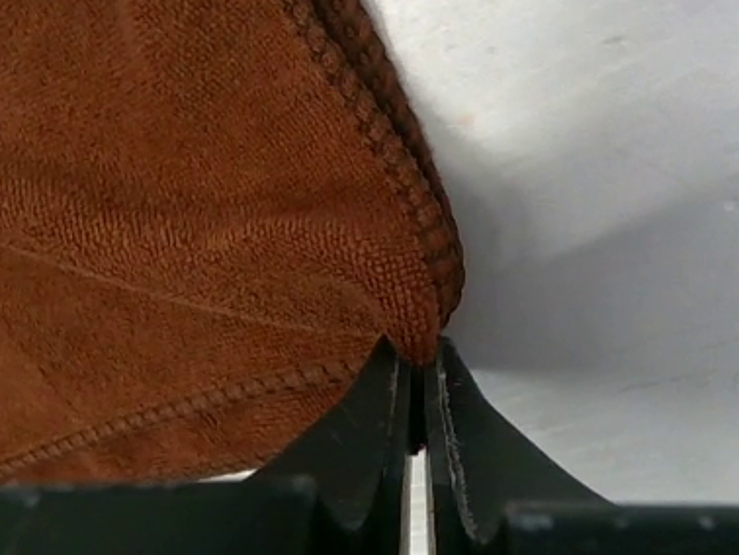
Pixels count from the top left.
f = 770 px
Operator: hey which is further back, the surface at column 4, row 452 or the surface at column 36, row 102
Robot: the surface at column 4, row 452
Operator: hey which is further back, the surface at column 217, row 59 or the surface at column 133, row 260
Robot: the surface at column 133, row 260
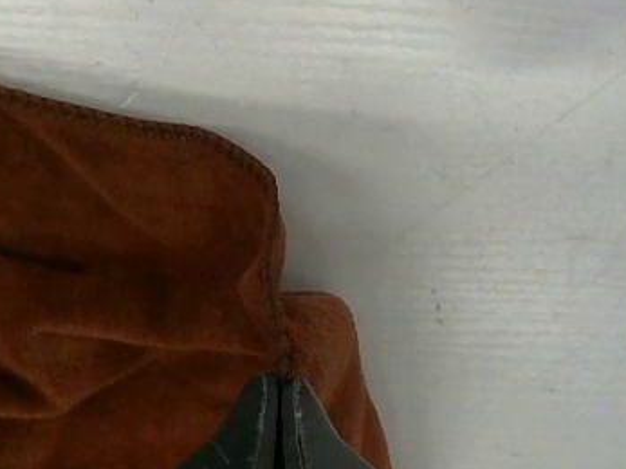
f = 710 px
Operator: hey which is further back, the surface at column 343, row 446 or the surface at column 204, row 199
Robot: the surface at column 204, row 199
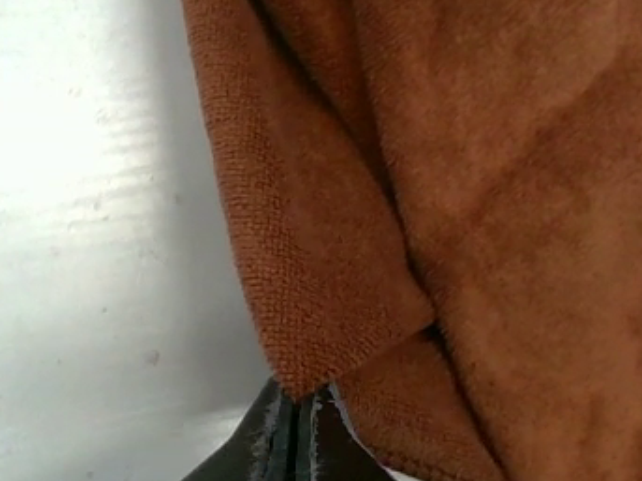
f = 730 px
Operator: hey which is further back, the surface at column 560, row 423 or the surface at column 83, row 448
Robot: the surface at column 560, row 423
